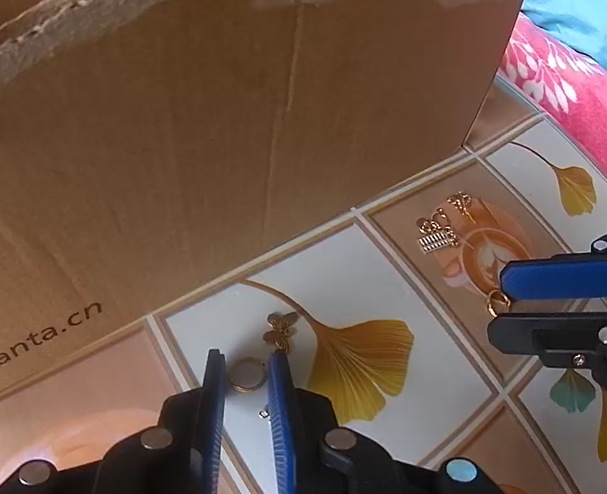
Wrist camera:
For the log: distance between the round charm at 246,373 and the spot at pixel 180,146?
75 mm
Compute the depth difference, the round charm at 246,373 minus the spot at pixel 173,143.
41 mm
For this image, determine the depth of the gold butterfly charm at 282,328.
132 mm
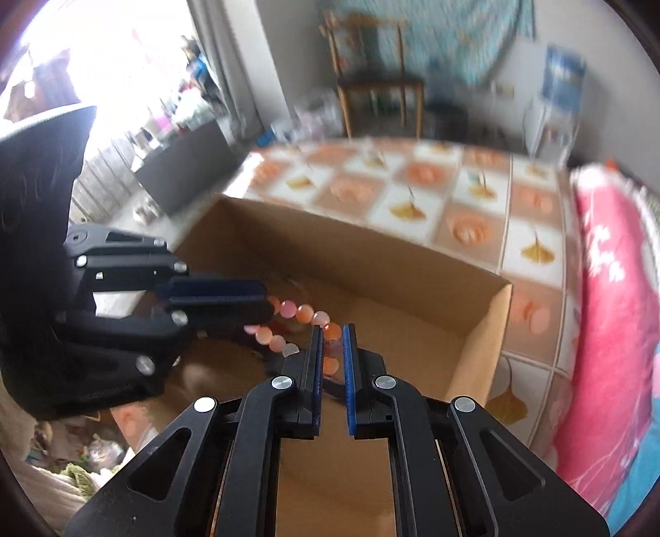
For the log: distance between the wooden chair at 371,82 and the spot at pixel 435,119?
368 mm
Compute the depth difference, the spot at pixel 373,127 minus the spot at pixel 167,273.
1194 mm
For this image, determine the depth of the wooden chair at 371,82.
831 mm
